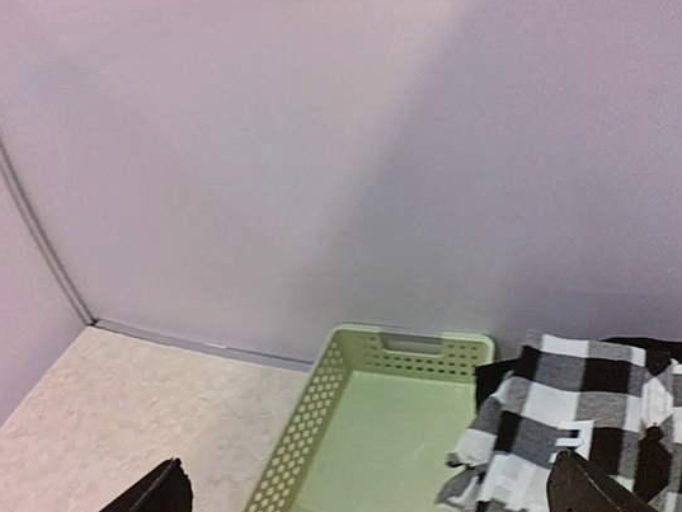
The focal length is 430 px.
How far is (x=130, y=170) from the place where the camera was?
1.819ft

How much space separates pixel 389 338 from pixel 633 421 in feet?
1.099

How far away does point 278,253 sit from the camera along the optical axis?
535 mm

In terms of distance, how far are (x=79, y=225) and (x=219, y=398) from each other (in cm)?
40.2

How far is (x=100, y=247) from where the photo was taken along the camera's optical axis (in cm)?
69.5

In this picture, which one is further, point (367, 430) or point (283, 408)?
point (283, 408)

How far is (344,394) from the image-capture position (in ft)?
1.859

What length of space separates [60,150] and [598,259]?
765 millimetres

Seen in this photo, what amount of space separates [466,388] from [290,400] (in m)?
0.242

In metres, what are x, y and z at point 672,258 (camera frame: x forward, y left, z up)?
(0.341, -0.327, -0.001)

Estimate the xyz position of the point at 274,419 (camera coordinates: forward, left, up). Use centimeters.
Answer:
(55.7, 9.1, -22.2)

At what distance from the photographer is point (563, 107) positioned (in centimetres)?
31.5

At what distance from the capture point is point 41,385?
0.708 metres

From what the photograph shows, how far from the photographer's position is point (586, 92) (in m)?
0.299

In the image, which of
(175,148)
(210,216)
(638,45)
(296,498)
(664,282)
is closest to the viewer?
(638,45)

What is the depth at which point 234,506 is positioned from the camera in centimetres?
45.5

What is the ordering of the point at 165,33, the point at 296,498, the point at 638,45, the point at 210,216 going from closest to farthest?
the point at 638,45, the point at 165,33, the point at 296,498, the point at 210,216

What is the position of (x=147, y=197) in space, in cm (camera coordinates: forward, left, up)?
(56.9, 27.3, 8.3)

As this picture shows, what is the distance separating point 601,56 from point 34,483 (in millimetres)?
904

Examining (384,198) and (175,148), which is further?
(175,148)

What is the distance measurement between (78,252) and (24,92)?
1.061 feet

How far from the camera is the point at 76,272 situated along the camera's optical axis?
0.792 m

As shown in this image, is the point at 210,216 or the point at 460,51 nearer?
the point at 460,51
